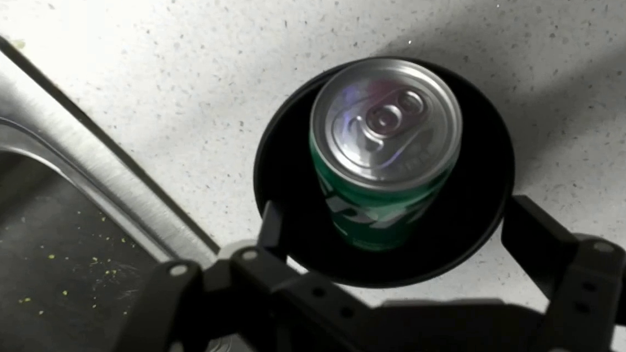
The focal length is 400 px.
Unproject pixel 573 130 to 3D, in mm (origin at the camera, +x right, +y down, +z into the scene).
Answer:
(155, -27, 237)

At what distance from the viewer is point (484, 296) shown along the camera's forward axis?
299mm

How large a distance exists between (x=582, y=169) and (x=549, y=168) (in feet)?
0.068

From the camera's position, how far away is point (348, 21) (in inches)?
8.50

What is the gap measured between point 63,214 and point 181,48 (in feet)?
0.833

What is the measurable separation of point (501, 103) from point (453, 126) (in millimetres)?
111

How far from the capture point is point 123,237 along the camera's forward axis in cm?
39.8

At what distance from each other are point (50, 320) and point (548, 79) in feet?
1.760

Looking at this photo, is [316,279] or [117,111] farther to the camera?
[117,111]

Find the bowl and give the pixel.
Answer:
(478, 184)

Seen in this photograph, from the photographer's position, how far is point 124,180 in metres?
0.263

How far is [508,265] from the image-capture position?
28.5cm

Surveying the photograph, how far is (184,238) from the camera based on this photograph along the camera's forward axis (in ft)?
0.927

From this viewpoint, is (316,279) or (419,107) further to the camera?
(419,107)

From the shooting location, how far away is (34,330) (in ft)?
1.551

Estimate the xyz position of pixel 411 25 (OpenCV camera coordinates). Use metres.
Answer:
(0.053, -0.081, 0.215)

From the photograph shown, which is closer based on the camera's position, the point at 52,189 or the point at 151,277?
the point at 151,277

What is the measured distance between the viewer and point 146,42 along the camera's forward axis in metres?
0.227
